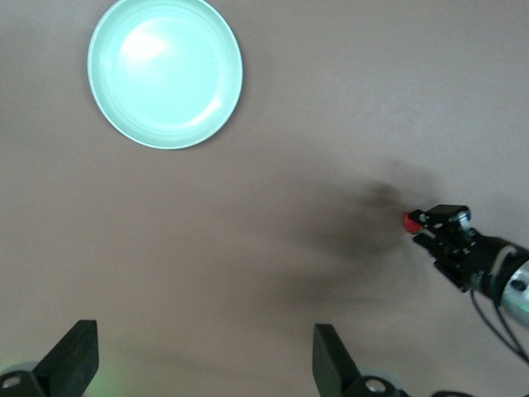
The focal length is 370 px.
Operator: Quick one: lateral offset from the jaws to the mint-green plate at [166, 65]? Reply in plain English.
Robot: My estimate is 0.076 m left.
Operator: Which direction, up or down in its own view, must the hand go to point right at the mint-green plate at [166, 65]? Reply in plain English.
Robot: Move up in the image.
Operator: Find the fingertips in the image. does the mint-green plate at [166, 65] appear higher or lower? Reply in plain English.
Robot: The mint-green plate at [166, 65] is higher in the image.
